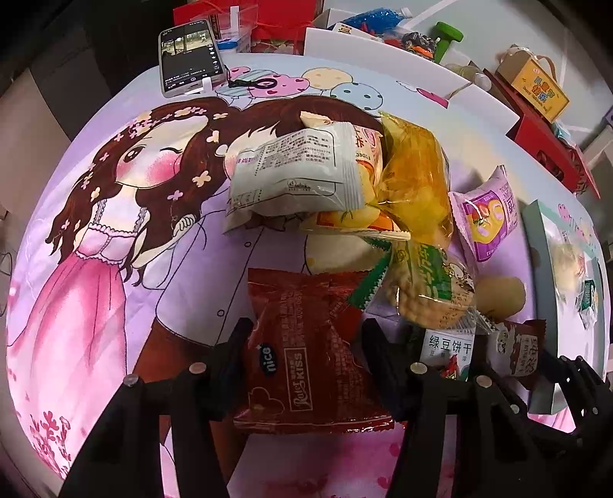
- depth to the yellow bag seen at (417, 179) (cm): 12.1
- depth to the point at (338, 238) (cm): 14.4
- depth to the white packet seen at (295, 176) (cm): 10.8
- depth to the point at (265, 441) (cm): 10.5
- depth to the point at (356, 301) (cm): 10.0
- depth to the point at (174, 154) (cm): 14.9
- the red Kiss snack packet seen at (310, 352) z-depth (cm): 8.9
